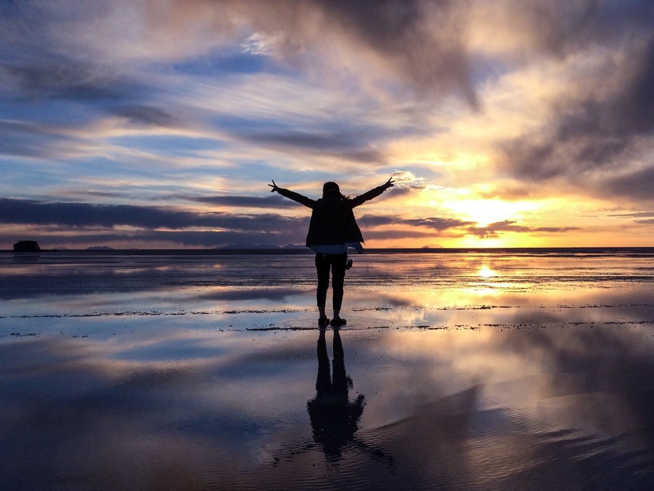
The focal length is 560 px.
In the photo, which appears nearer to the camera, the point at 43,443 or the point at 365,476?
the point at 365,476

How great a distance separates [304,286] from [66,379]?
1353cm

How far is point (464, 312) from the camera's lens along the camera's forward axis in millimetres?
11122

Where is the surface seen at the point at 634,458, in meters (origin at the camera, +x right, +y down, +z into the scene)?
(1.96, 1.35, 3.40)

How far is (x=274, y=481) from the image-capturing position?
10.4ft

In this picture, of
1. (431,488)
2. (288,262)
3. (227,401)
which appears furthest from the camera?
(288,262)

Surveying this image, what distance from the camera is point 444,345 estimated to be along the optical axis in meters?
7.49

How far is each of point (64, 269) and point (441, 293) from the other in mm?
25499

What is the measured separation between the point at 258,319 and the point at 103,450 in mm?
6739

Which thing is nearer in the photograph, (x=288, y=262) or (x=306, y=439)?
(x=306, y=439)

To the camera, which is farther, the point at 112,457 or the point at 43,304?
the point at 43,304

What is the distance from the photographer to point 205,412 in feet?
15.3

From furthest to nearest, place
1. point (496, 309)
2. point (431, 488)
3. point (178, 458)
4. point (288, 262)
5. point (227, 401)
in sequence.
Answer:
point (288, 262)
point (496, 309)
point (227, 401)
point (178, 458)
point (431, 488)

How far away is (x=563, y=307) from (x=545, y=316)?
188cm

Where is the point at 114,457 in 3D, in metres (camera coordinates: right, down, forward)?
(-1.38, 1.38, 3.66)

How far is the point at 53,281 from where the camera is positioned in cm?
2230

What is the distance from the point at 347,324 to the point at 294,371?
3740mm

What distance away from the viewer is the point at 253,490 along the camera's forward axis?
10.0ft

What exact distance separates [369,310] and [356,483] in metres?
8.78

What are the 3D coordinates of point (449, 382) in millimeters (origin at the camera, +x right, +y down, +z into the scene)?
(1237, 1377, 5499)

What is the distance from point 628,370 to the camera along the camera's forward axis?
593cm

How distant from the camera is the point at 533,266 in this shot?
36.9 meters

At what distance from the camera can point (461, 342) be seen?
25.3 feet
